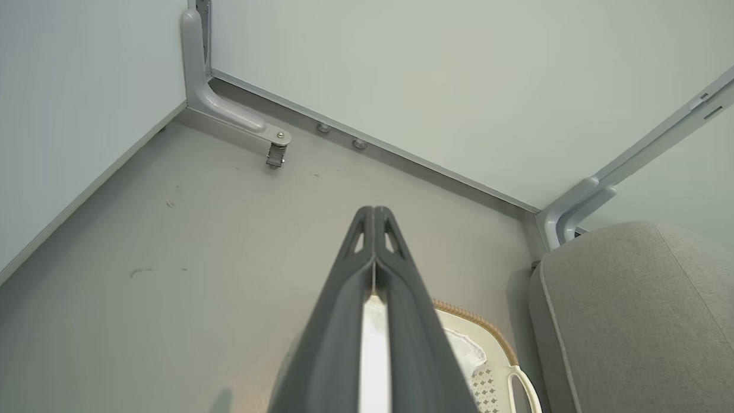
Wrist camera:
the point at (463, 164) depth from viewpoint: 73.6cm
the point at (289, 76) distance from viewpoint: 62.2cm
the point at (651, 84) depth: 53.0cm
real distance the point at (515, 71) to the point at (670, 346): 49.9cm
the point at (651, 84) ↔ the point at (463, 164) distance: 39.1cm
